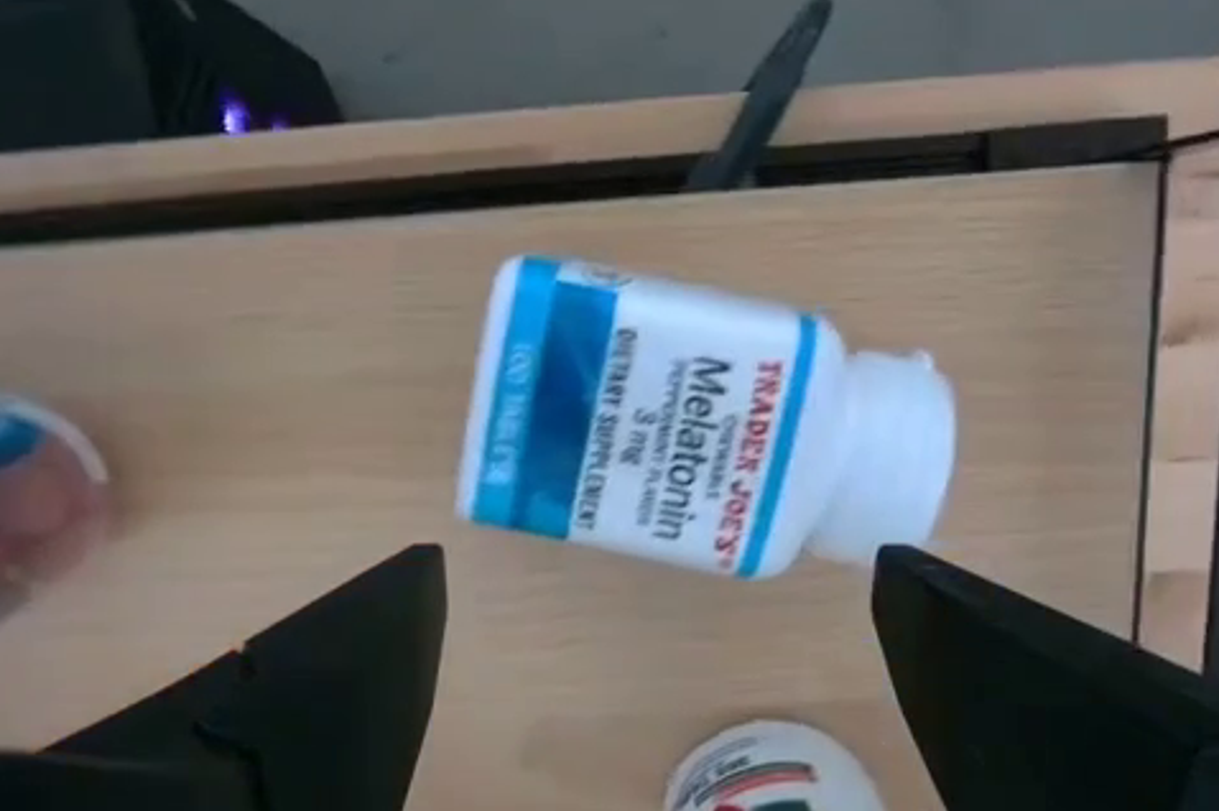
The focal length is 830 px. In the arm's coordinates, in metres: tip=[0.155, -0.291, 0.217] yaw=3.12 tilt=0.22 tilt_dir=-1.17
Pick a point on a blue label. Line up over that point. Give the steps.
Blue label: pixel (702, 450)
Spot straight below the gripper: (669, 511)
Gap right in the image ≈ 0.006 m
Gap up in the image ≈ 0.011 m
Image right, in the arm's axes = (cos(yaw), sin(yaw)) = (cos(3.12), sin(3.12)) = (-1.000, 0.022)
Image up, in the arm's axes = (-sin(yaw), cos(yaw)) = (-0.022, -1.000)
Move = gap right × image right + gap up × image up = 0.006 × (-1.000, 0.022) + 0.011 × (-0.022, -1.000) = (-0.006, -0.011) m
Target = tip + move = (0.155, -0.291) + (-0.006, -0.011) = (0.149, -0.302) m
Distance to move = √((-0.006)² + (-0.011)²) = 0.013 m
Lined up before moving (within 0.02 m)? 0.013 < 0.02, so yes
